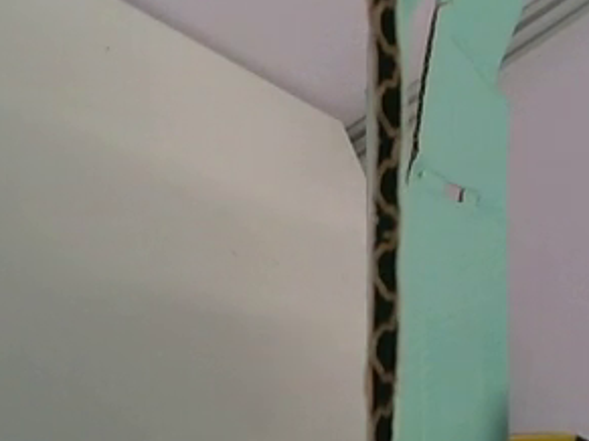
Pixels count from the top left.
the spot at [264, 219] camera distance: 0.64 meters
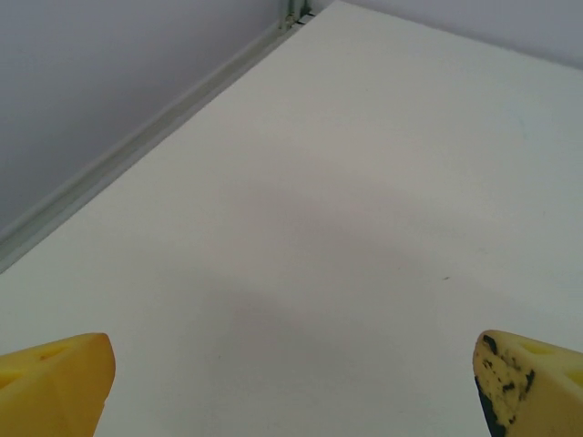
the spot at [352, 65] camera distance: 0.37 meters
